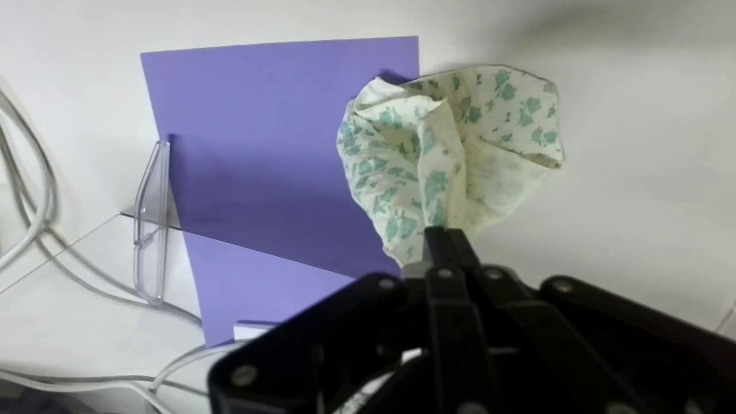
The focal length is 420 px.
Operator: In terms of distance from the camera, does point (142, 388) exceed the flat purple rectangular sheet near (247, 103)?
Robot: Yes
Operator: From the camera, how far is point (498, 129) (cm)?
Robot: 39.3 cm
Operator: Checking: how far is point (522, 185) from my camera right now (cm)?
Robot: 39.6 cm
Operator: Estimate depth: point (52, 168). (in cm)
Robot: 43.9 cm
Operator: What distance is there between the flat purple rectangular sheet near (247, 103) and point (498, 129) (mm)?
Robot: 238 mm
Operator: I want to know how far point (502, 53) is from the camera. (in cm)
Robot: 37.1 cm
